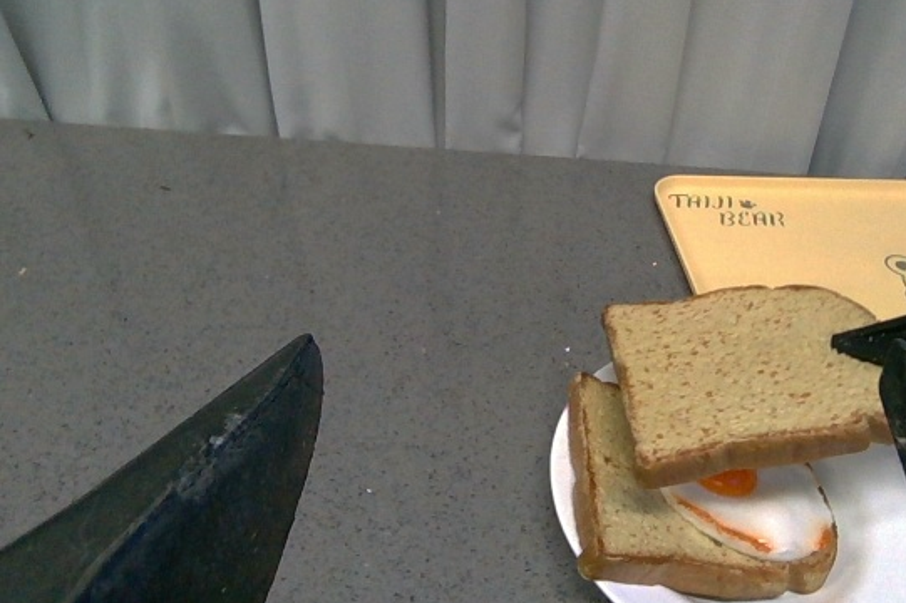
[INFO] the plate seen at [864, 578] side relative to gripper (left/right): right
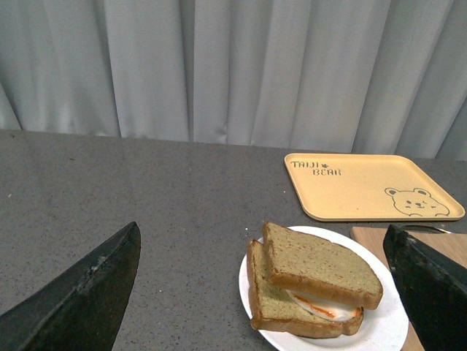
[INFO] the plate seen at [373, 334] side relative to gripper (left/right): right
